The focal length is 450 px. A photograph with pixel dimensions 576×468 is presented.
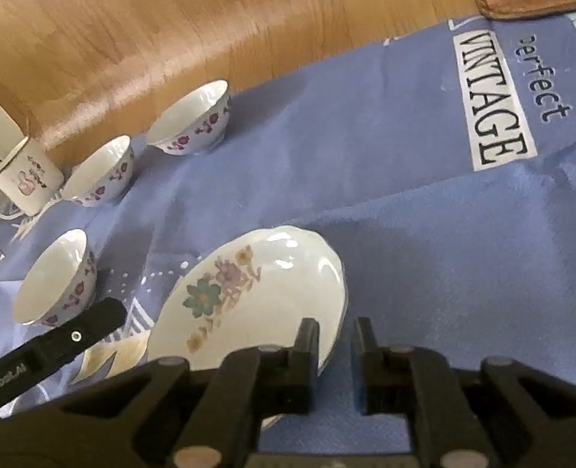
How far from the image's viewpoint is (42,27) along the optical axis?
1.678ft

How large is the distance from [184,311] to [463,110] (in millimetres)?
202

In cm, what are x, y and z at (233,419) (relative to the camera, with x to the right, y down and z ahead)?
(-0.9, 3.0, 6.9)

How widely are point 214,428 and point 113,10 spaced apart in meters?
0.556

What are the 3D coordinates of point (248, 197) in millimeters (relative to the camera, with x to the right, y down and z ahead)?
(-28, -25, 314)

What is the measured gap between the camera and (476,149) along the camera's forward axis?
23.2cm

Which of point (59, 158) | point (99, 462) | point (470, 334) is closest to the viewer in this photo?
point (99, 462)

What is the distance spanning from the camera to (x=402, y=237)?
21.6cm

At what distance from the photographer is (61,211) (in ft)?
1.623

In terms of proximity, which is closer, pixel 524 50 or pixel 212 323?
pixel 212 323

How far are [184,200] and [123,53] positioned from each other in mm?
301

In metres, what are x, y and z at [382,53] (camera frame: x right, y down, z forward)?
(0.080, -0.156, 0.362)

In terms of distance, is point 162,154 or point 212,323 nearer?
point 212,323

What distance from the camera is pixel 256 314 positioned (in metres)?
0.195

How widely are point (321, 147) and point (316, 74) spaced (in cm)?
12.0

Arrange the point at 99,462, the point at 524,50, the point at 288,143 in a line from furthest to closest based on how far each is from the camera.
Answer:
the point at 288,143 → the point at 524,50 → the point at 99,462

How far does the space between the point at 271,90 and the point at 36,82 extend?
1.394ft

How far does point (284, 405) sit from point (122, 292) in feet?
0.855

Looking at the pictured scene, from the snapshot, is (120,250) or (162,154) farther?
(162,154)

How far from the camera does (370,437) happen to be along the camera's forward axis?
15.5 centimetres

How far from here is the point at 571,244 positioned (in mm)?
164

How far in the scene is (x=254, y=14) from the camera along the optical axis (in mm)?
457

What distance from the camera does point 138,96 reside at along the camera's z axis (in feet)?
1.845
